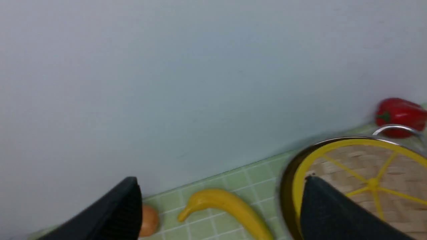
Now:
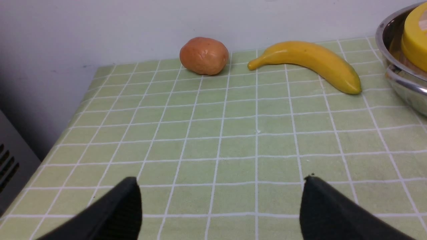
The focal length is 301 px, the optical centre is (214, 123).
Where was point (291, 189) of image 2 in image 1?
out of view
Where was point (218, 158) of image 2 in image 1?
out of view
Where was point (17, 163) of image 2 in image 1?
out of view
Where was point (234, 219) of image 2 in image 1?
out of view
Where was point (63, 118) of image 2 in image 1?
out of view
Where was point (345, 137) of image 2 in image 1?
out of view
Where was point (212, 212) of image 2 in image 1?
out of view
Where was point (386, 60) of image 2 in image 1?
[287, 236]
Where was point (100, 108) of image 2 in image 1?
out of view
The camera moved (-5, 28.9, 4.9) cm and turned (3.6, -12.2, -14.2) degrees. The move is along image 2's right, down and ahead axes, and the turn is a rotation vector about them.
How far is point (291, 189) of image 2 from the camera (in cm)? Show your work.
In image 1: out of view, so can't triangulate
Estimated depth ≈ 29.1 cm
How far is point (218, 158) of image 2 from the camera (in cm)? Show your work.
In image 1: out of view, so can't triangulate
Estimated depth ≈ 34.1 cm
